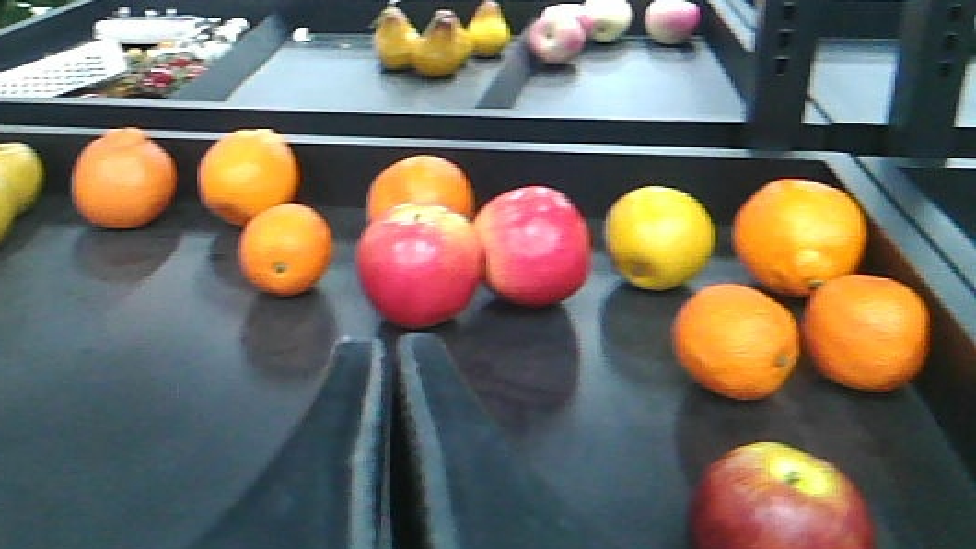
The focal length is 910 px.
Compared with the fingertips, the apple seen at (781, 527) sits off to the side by 7 in right.
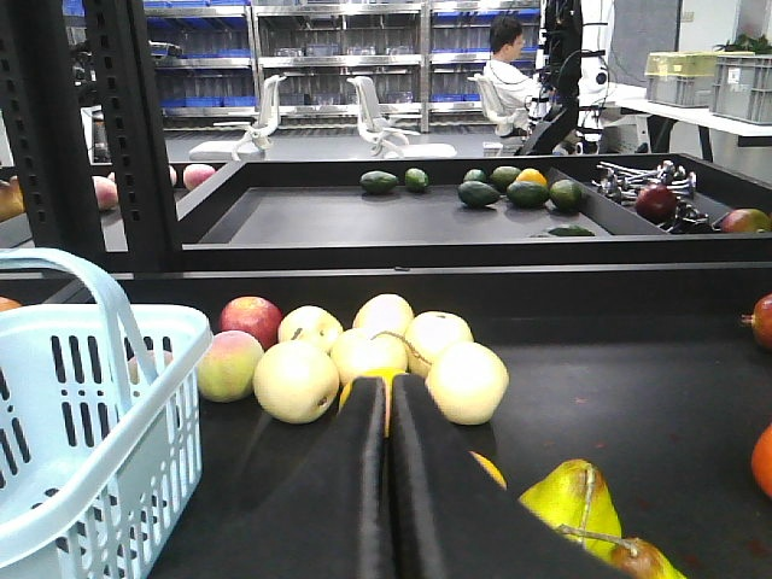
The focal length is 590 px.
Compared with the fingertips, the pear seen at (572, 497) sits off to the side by 5 in right.
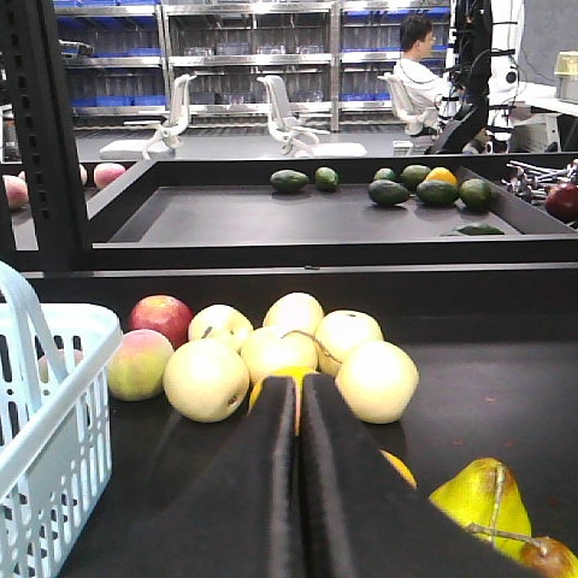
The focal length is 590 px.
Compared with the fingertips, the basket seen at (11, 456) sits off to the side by 6 in left.
